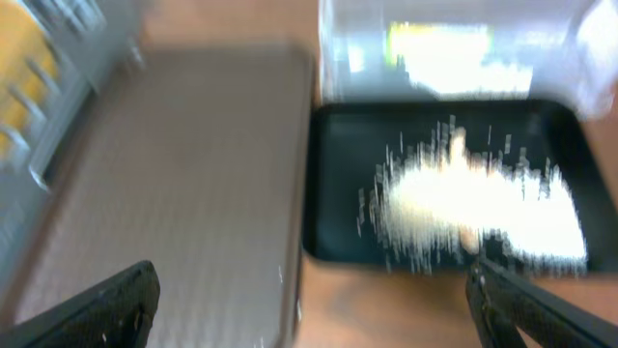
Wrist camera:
Say whether the arm needs to shift left or right to align with the black tray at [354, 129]. Answer: right
Is the gripper going to be short of the black tray even after moving 59 centimeters in the direction it points? Yes or no? Answer: No
